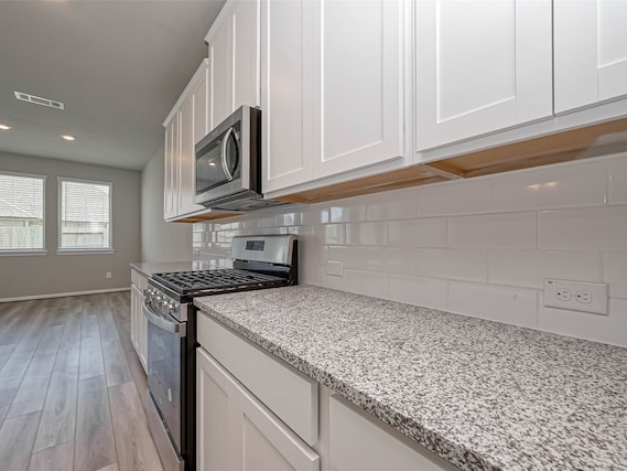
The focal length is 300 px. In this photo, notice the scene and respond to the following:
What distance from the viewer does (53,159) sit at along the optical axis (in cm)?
548

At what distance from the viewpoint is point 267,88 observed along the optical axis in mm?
1350

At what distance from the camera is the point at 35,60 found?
243cm

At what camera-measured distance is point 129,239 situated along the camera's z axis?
20.8 ft

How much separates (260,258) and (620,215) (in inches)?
59.4

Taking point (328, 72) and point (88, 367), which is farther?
point (88, 367)

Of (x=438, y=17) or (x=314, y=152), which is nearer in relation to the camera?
(x=438, y=17)

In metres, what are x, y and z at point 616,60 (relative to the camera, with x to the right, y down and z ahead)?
(0.50, -0.29, 0.50)

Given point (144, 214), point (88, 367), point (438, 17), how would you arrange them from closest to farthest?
point (438, 17), point (88, 367), point (144, 214)

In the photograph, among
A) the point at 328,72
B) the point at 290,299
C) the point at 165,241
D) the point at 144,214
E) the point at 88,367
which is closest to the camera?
the point at 328,72

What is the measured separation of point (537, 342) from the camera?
29.0 inches

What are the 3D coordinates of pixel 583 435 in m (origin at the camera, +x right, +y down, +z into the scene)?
(0.34, 0.25, 0.38)

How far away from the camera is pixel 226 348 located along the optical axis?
0.99 m

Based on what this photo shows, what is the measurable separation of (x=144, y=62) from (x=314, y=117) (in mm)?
2203

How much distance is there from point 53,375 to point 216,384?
8.09 ft

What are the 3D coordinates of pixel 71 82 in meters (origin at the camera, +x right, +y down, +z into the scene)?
(-2.26, -1.42, 2.77)

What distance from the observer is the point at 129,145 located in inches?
183

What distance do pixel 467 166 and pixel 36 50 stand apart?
10.5 feet

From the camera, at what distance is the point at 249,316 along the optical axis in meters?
0.98

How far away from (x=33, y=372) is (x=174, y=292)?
7.91 ft

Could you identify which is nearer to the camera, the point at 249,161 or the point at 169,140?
the point at 249,161

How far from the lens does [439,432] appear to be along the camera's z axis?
15.6 inches

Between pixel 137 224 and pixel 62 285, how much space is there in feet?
5.60
